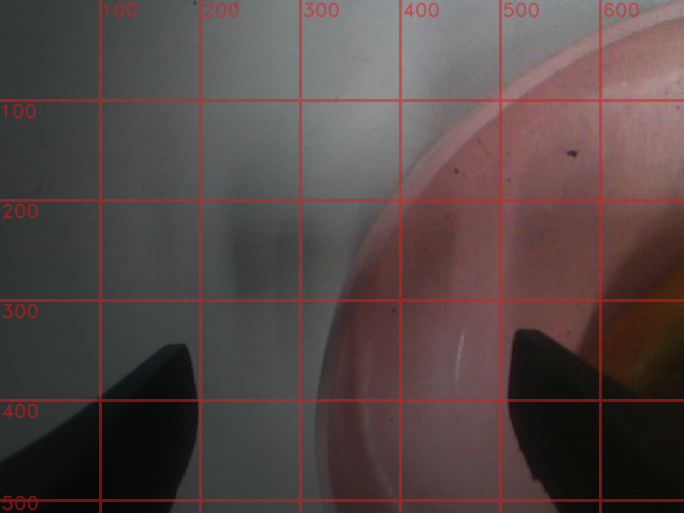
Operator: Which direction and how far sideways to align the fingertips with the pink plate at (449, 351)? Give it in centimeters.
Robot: 3.3 centimeters to the right.
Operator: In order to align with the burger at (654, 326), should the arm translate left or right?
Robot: Right.
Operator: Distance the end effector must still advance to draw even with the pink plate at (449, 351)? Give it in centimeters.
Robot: 3.5 centimeters.
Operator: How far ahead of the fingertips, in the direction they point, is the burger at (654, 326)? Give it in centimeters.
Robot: 2.4 centimeters.
